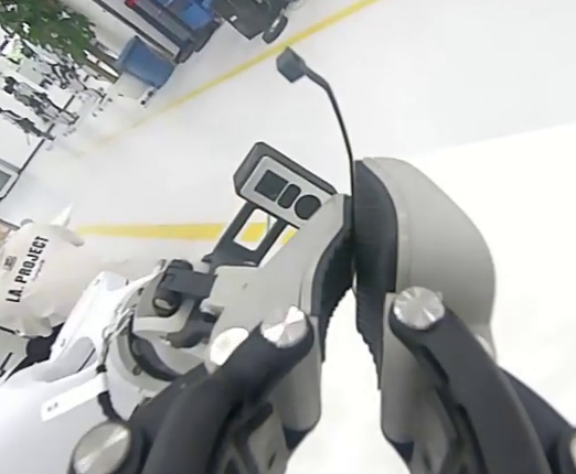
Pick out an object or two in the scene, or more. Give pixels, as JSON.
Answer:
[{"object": "zip tie", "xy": [334, 108]}]

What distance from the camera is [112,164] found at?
528.9cm

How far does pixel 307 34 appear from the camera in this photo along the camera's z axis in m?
3.132

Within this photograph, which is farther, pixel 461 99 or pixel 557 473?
pixel 461 99

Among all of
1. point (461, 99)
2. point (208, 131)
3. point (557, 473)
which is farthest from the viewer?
point (208, 131)

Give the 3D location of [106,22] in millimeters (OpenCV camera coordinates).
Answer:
(-1765, -2164, 4958)

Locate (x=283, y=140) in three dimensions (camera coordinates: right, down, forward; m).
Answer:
(-0.006, -0.542, 2.677)

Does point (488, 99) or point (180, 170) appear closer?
point (488, 99)

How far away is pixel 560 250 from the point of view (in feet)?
1.306

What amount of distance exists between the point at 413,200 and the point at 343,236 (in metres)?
0.018

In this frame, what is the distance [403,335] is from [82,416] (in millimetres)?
287

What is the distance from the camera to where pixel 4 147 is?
649.1cm

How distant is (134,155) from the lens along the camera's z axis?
4842 mm

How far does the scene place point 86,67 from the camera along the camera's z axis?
5477 mm

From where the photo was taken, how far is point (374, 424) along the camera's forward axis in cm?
46.6

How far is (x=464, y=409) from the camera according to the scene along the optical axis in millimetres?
71

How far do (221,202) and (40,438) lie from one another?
259.3cm
